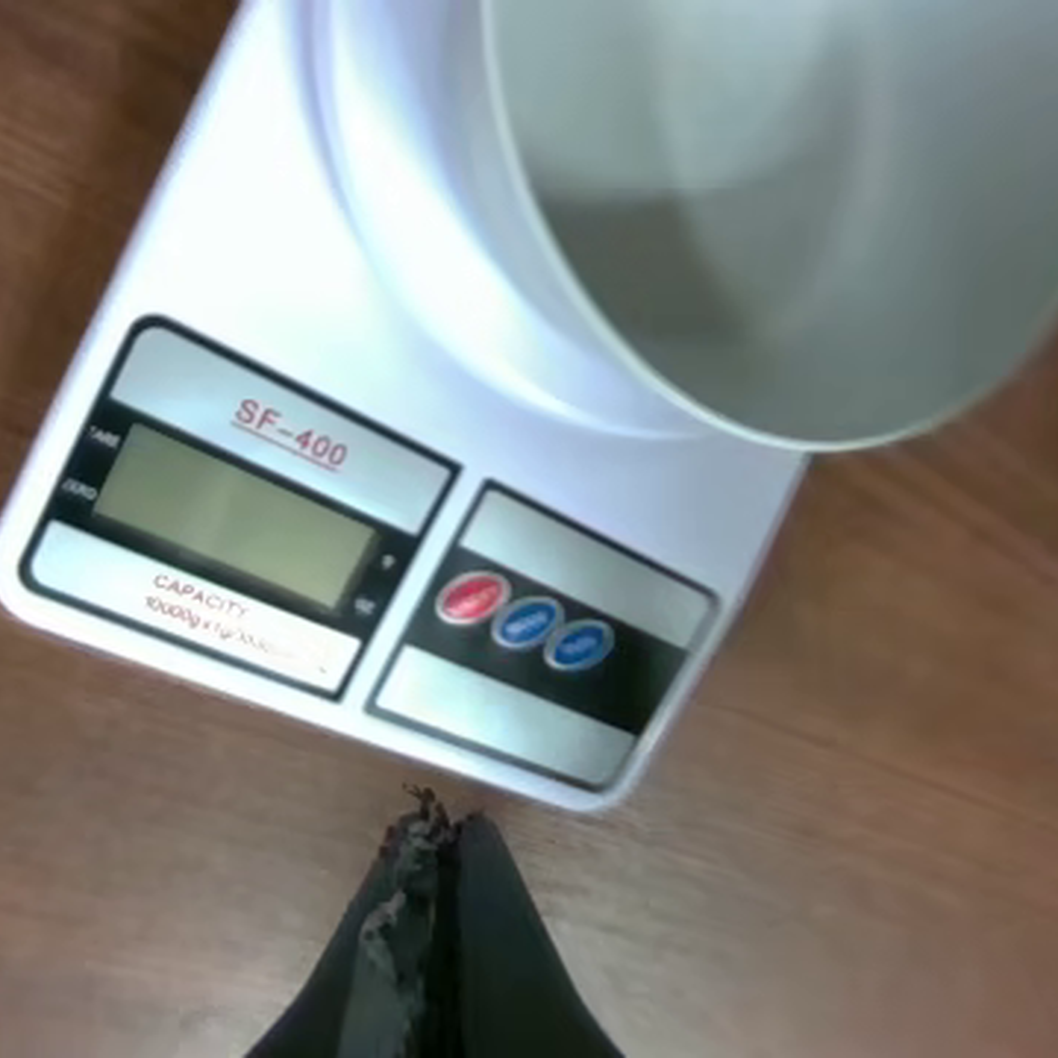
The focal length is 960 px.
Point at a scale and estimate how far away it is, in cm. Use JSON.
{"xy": [365, 512], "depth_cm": 19.4}
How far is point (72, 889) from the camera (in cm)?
20.3
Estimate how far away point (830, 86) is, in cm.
18.8
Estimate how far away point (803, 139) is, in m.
0.19
